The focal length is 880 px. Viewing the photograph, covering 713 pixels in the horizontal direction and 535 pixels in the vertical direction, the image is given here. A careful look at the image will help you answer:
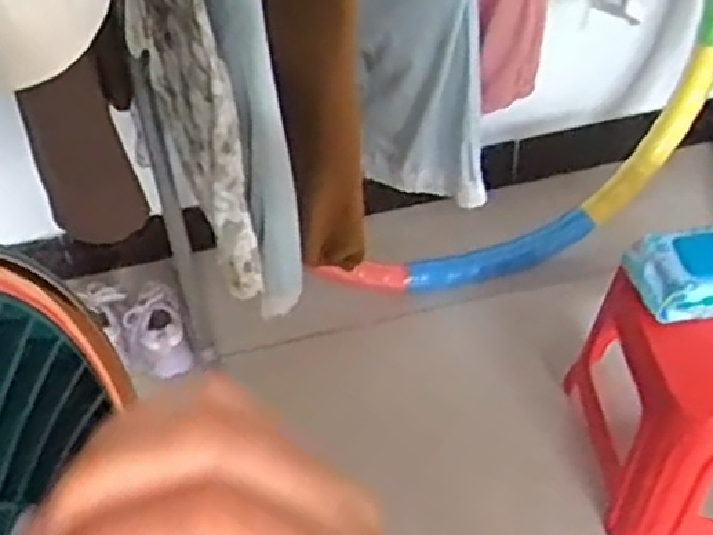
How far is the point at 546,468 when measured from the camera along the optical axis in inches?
52.99

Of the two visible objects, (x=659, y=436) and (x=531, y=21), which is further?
(x=659, y=436)

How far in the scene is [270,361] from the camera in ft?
4.450

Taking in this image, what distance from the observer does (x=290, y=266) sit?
37.86 inches

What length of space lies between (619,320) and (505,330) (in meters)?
0.300

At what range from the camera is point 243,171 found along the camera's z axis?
848 mm

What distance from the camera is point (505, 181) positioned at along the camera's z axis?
62.67 inches

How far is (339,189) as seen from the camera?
3.309 feet

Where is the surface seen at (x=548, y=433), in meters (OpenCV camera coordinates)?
(0.283, 0.246, 1.347)

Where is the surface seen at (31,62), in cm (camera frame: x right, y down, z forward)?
(-24.9, -15.7, 64.6)

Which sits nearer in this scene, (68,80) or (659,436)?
(68,80)

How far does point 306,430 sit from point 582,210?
1.824ft

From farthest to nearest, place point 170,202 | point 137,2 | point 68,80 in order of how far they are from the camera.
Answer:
point 170,202, point 137,2, point 68,80

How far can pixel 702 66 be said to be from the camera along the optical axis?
4.267 feet

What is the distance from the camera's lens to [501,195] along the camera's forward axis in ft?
5.043

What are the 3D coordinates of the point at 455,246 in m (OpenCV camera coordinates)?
(0.173, -0.039, 1.568)

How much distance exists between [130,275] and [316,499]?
130.5 centimetres

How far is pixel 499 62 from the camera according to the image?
901 mm

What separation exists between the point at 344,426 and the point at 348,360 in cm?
10.3

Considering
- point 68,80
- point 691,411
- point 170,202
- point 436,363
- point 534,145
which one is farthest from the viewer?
point 534,145

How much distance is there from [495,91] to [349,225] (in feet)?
0.803

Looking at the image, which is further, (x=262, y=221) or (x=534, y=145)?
(x=534, y=145)

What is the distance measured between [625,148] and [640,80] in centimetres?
17.3
